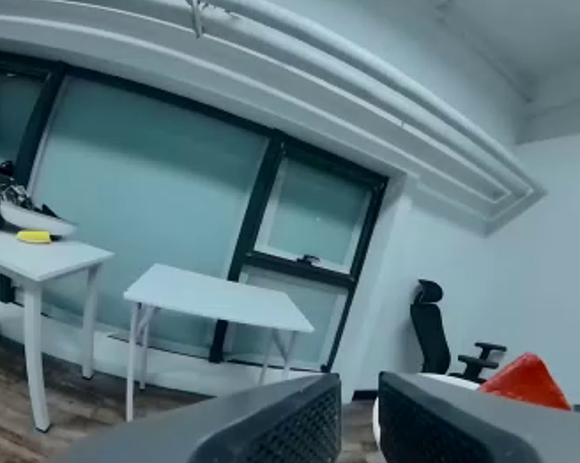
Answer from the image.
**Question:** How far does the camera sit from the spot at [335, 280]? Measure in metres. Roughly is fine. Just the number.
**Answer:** 2.0

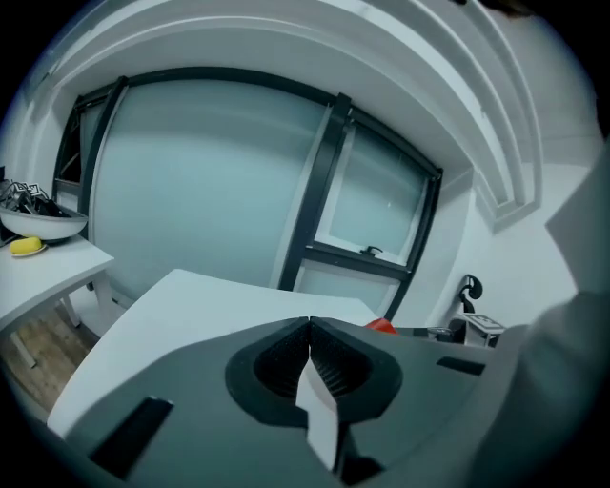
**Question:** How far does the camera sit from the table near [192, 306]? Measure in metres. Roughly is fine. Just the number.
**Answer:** 0.3

